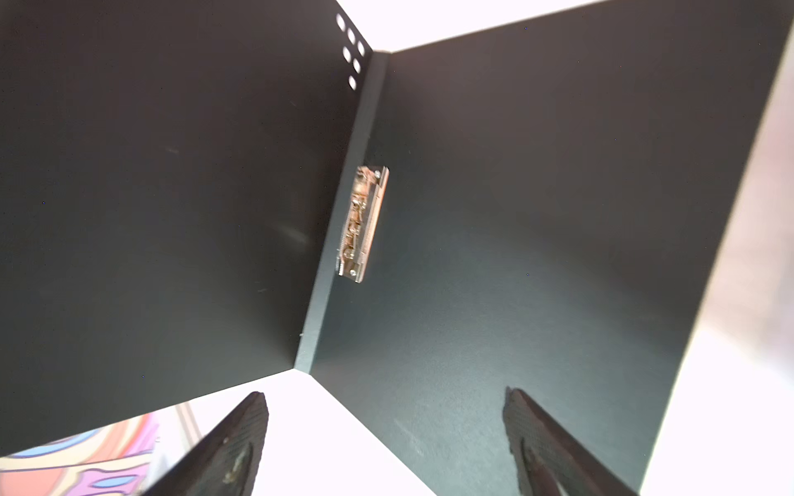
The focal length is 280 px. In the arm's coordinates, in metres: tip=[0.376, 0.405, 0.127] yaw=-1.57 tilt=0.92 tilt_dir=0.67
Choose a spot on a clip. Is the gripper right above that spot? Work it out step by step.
Clip: pixel (363, 223)
Going straight down, the gripper lands at: (486, 360)
Gap right in the image ≈ -0.103 m
Gap up in the image ≈ 0.103 m
Image right, in the arm's axes = (cos(yaw), sin(yaw)) = (cos(-1.57), sin(-1.57)) = (0.001, -1.000)
Image up, in the arm's axes = (-sin(yaw), cos(yaw)) = (1.000, 0.001)
Move = gap right × image right + gap up × image up = -0.103 × (0.001, -1.000) + 0.103 × (1.000, 0.001) = (0.103, 0.103) m
New position = tip + move = (0.376, 0.405) + (0.103, 0.103) = (0.479, 0.508) m
Distance to move = √(0.103² + 0.103²) = 0.146 m
Lined up (within 0.02 m)? 0.146 ≥ 0.02, so no
